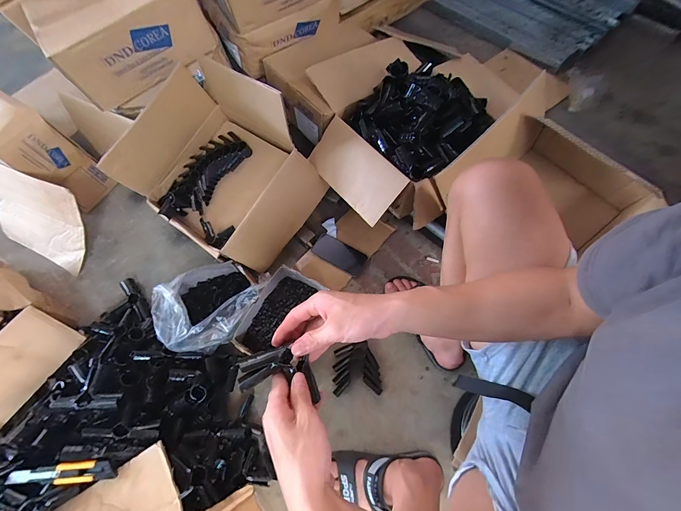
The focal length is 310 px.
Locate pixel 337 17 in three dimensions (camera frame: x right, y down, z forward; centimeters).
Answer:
(-1.0, -75.2, 99.1)

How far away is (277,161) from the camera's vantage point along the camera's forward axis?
2.672 feet

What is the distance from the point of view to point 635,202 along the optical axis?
2.243 ft

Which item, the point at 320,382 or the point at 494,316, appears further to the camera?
the point at 320,382

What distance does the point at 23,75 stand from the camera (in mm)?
1439

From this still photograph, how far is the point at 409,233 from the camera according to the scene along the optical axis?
2.901 ft

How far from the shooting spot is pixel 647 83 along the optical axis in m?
1.04

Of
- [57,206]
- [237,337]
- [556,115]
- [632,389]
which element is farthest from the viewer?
[556,115]

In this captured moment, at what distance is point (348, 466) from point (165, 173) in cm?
82.8

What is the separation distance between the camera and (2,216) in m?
0.91

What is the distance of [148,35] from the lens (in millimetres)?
694

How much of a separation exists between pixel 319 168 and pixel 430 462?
69.5 centimetres

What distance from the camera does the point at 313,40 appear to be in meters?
0.94

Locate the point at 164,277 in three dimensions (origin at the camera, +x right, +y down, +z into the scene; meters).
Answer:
(-0.477, 0.060, 0.852)

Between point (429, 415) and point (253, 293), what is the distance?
481 millimetres

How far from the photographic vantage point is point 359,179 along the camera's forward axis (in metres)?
0.76

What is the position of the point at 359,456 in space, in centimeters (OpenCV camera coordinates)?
(4.0, 41.7, 65.1)

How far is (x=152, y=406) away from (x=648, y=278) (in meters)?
0.79

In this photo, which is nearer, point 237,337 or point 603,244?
point 603,244

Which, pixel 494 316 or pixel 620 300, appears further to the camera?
pixel 494 316

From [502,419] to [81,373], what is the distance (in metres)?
0.78

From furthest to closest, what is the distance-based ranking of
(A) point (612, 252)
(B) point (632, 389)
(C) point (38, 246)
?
1. (C) point (38, 246)
2. (A) point (612, 252)
3. (B) point (632, 389)

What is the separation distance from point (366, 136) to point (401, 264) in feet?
1.11
